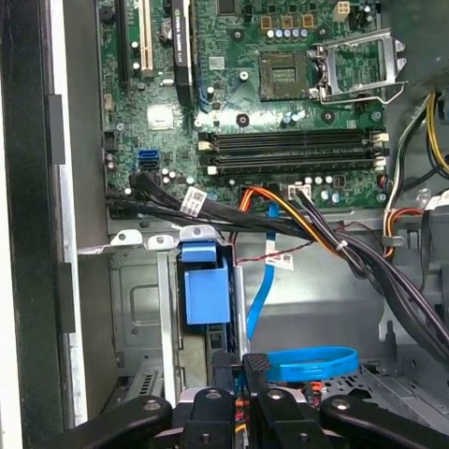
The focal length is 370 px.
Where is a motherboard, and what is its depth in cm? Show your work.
Location: (212, 108)
Edge pixels: (102, 104), (381, 104)
Span in the image = 381 - 102 = 279 px
Physical span ≈ 24.2 cm
Distance = focal length · physical span / span in the image = 370 · 24.2 / 279 = 32.1 cm
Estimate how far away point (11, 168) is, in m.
0.160
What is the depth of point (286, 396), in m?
0.115
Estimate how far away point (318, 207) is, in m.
0.324
